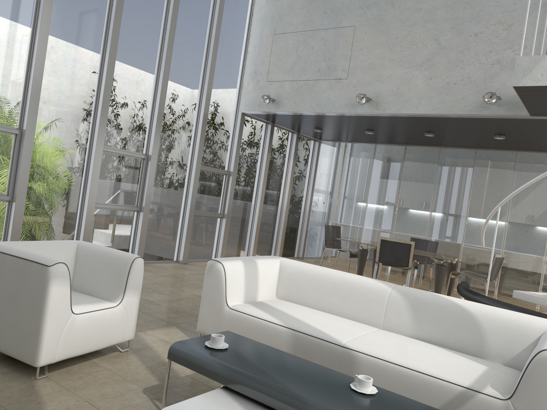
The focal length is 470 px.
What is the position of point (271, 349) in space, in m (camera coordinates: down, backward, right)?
(0.83, -2.73, -0.01)

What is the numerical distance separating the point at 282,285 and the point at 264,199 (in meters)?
5.27

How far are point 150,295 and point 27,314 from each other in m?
2.46

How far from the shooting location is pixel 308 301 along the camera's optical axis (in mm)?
4054

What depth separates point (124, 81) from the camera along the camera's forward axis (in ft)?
21.3

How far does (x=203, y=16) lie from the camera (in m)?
7.51

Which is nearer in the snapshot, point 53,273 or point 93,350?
point 53,273

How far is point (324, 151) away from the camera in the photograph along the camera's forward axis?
10.5 m

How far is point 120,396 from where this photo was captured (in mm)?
2722

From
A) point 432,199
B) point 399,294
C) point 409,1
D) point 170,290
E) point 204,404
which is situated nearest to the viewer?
point 204,404

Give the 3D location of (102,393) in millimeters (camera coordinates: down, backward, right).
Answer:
(1085, -2722, -981)

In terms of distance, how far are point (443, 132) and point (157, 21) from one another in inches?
184

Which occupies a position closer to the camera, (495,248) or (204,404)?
(204,404)

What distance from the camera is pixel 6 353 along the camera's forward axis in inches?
112

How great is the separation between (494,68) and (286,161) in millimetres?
4706

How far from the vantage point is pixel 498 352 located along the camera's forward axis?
10.4ft

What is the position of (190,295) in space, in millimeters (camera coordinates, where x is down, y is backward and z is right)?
(1052, -5502, -965)

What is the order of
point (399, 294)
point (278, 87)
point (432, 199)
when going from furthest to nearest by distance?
point (432, 199) → point (278, 87) → point (399, 294)

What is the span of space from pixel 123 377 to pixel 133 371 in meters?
0.11

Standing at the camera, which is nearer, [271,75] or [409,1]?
[409,1]

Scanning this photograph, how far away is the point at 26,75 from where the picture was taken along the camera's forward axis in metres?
5.44

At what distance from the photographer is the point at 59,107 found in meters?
5.80

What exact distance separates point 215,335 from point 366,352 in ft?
3.32
